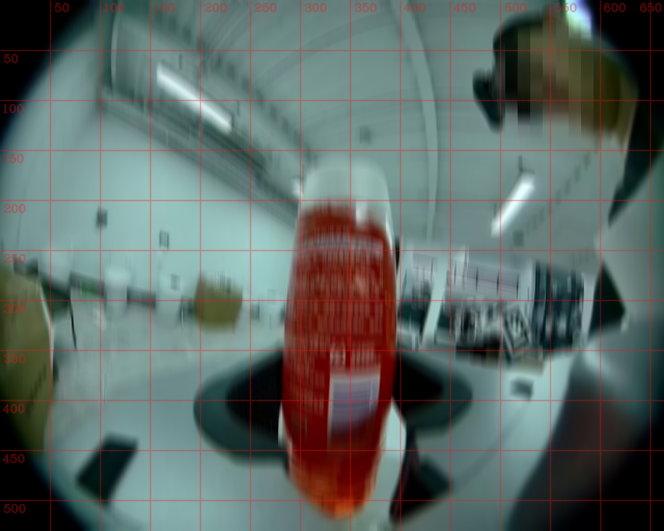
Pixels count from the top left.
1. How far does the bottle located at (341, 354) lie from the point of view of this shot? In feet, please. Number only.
0.2
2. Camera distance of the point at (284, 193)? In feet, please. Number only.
11.1
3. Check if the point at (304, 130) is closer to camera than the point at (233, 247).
yes
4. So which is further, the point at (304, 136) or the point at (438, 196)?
point at (438, 196)
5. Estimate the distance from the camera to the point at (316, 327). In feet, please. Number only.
0.2
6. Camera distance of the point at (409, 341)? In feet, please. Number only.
8.0
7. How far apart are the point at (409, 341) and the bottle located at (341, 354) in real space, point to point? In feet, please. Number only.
9.8
